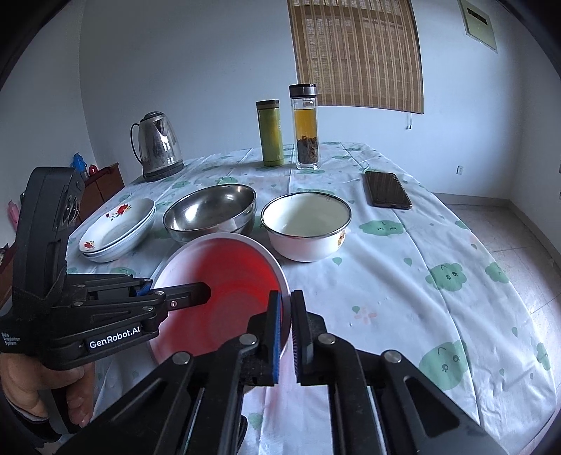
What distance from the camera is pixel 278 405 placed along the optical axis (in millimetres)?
126

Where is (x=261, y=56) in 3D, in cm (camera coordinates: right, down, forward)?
(-17.9, -154.0, 129.9)

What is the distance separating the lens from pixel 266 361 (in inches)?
2.79

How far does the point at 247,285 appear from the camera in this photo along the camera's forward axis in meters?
0.164

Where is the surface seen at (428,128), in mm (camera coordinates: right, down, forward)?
(1399, -1087, 1509)

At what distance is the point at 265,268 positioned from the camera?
0.142 metres

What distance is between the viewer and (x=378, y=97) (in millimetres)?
1446

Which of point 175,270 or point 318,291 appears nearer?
point 175,270

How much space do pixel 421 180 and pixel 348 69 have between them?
51.44 inches

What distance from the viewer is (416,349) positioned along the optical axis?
14.5 centimetres

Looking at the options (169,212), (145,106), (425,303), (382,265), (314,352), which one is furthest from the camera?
(145,106)

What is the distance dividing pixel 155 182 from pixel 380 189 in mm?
671

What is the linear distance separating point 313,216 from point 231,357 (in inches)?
9.45

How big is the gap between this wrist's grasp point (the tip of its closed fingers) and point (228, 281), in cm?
5.9

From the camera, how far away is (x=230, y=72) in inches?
54.48

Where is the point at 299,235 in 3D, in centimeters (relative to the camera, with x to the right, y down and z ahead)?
(2.3, -0.8, 28.6)

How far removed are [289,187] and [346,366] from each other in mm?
385

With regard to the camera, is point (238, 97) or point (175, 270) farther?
point (238, 97)

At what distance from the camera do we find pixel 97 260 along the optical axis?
259mm

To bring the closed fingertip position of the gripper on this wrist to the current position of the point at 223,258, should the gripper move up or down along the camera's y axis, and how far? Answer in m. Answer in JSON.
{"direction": "up", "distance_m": 0.023}

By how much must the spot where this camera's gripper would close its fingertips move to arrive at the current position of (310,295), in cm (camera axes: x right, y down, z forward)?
(2.7, 1.9, 8.1)

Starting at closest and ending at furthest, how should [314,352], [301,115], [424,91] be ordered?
[314,352]
[301,115]
[424,91]

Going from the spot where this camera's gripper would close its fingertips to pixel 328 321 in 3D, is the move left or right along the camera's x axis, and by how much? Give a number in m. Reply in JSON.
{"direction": "right", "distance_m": 0.041}

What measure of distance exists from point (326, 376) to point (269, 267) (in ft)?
0.264

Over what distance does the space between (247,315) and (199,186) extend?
0.434m

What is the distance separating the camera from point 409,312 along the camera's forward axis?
0.177 m

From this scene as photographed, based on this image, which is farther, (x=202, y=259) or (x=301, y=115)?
(x=301, y=115)
